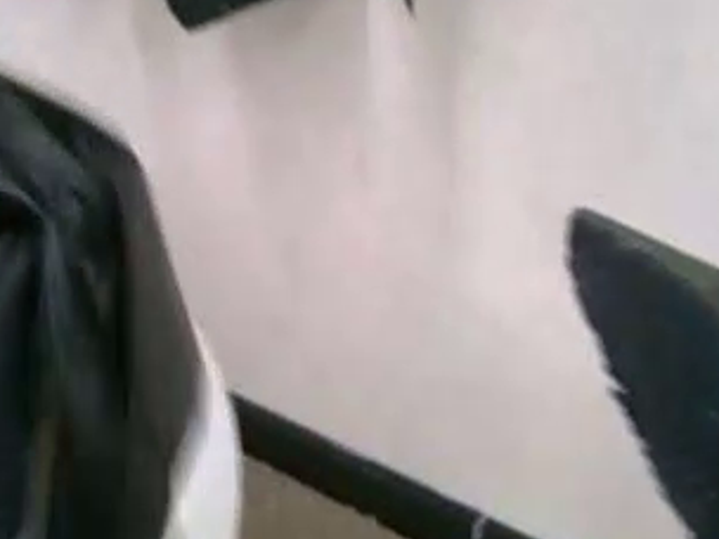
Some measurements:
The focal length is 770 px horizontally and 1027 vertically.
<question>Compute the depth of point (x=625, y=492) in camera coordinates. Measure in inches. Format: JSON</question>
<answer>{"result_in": 23.0}</answer>
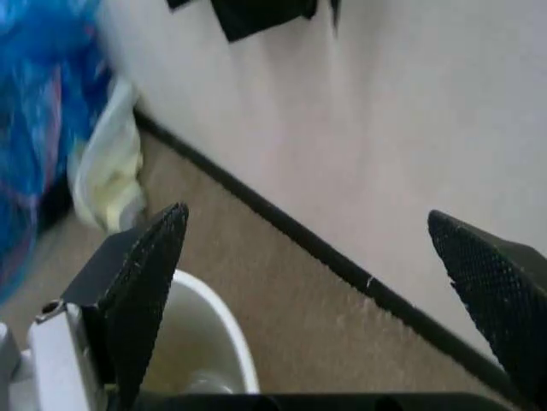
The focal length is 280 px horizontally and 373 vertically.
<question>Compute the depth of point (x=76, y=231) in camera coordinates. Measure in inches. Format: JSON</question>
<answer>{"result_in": 27.0}</answer>
